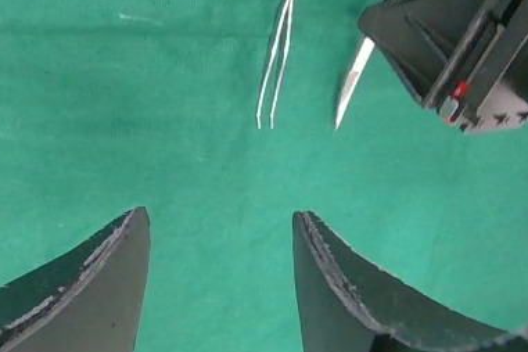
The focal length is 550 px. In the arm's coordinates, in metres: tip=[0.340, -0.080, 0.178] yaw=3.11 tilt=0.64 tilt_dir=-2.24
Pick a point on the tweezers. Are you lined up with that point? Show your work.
Tweezers: at (279, 40)
Going straight down, the gripper lands at: (113, 84)
Gap right in the image ≈ 0.097 m
Gap up in the image ≈ 0.016 m
Image right, in the arm's axes = (cos(yaw), sin(yaw)) = (cos(3.11), sin(3.11)) = (-1.000, 0.032)
Image up, in the arm's axes = (-sin(yaw), cos(yaw)) = (-0.032, -1.000)
Move = gap right × image right + gap up × image up = 0.097 × (-1.000, 0.032) + 0.016 × (-0.032, -1.000) = (-0.098, -0.013) m
Goal = tip + move = (0.340, -0.080) + (-0.098, -0.013) = (0.242, -0.093) m
Length of the move = √((-0.098)² + (-0.013)²) = 0.099 m
Lined up (within 0.02 m)? 0.099 ≥ 0.02, so no
